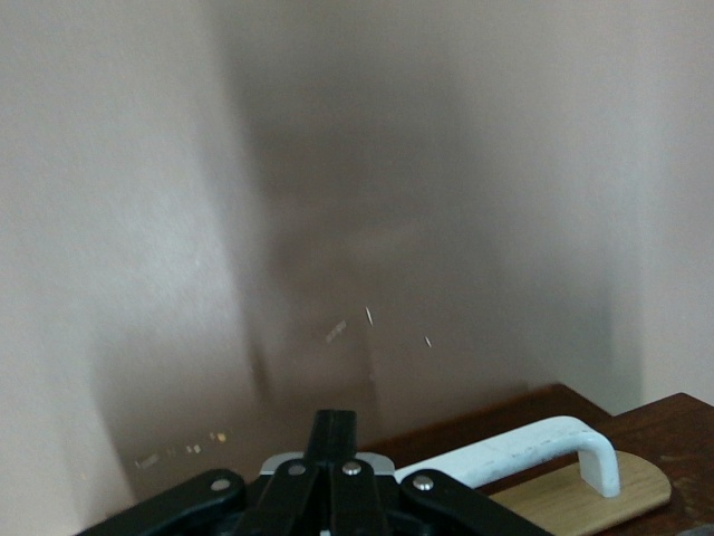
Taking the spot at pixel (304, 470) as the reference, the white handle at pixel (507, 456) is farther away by 5.3 cm.
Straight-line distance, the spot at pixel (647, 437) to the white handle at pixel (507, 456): 11.1 cm.
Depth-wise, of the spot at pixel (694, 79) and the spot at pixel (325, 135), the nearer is the spot at pixel (325, 135).
